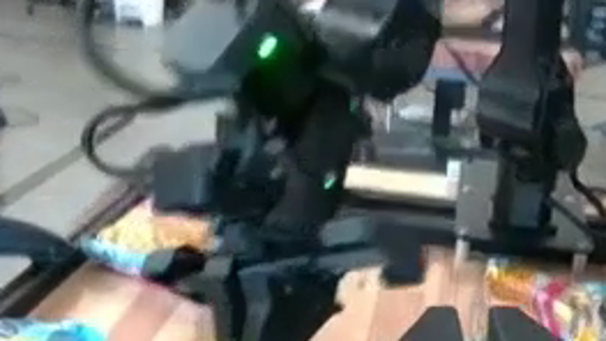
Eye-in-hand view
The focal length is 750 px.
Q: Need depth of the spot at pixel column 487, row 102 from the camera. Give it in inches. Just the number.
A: 25.3
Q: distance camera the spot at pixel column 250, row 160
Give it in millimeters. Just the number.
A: 406
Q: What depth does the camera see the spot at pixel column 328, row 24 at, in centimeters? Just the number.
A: 45.8
